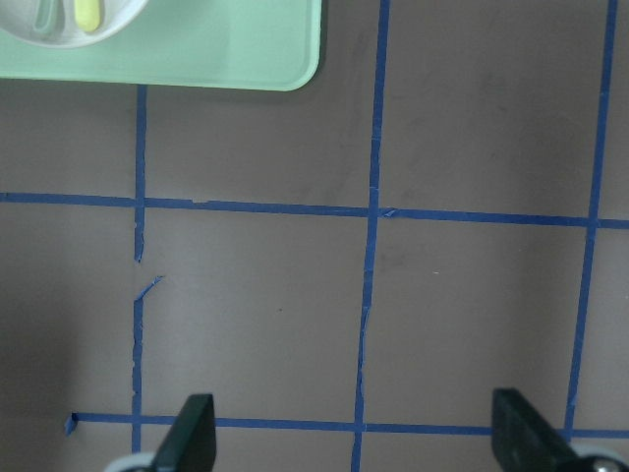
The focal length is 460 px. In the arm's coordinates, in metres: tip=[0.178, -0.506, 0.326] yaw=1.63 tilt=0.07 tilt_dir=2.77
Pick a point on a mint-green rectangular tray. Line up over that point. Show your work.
Mint-green rectangular tray: pixel (258, 44)
Spot straight below the gripper: (321, 280)
Offset right in the image ≈ -0.058 m
Offset up in the image ≈ 0.242 m
Image right, in the arm's axes = (cos(yaw), sin(yaw)) = (cos(1.63), sin(1.63)) = (-0.059, 0.998)
Image up, in the arm's axes = (-sin(yaw), cos(yaw)) = (-0.998, -0.059)
Move = offset right × image right + offset up × image up = -0.058 × (-0.059, 0.998) + 0.242 × (-0.998, -0.059) = (-0.238, -0.072) m
Goal = tip + move = (0.178, -0.506) + (-0.238, -0.072) = (-0.060, -0.578) m
Distance to move = √((-0.238)² + (-0.072)²) = 0.249 m
Lined up before moving (within 0.02 m)? 0.249 ≥ 0.02, so no
